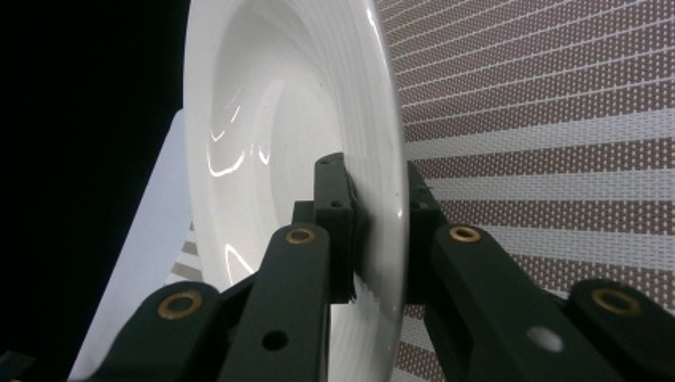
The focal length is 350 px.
> Let me know the depth of the point at (255,237). I need it in mm. A rough figure will do. Answer in JSON.
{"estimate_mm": 210}
> Compare the depth of the point at (354,210) and the point at (210,78). Which is farther? Answer in JSON.
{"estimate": "point at (210,78)"}
> camera to the point at (158,209) distance pls
I need it in mm. A rough figure will do. Answer in JSON.
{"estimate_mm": 441}
> Depth reading at the point at (435,77)? I need it in mm. A rough figure will do. Answer in JSON.
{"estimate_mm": 202}
> What's the depth to the point at (456,74)? I need it in mm. A rough figure will do. Answer in JSON.
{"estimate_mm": 192}
